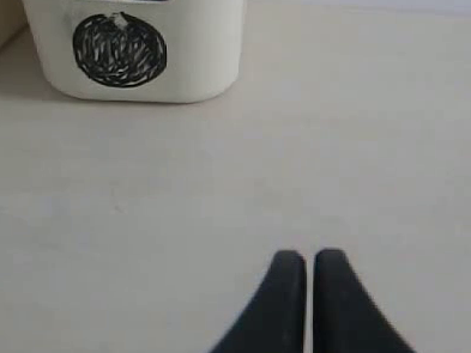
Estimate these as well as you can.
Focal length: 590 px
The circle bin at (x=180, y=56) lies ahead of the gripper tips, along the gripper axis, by 336 millimeters.
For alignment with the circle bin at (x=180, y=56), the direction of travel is left.
